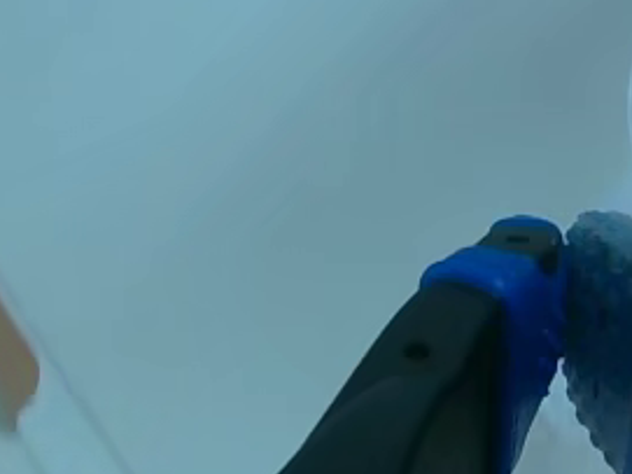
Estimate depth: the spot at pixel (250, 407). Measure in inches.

Around 11.0 inches.

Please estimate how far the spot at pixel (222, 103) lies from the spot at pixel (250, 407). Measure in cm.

Around 10.8 centimeters.

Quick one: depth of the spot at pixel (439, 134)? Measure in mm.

Around 293 millimeters.

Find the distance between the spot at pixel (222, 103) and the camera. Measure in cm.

Around 32.7 centimeters.

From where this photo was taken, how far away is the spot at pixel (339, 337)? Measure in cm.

Around 27.9 centimeters.

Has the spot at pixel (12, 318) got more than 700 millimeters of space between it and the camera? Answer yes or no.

No.

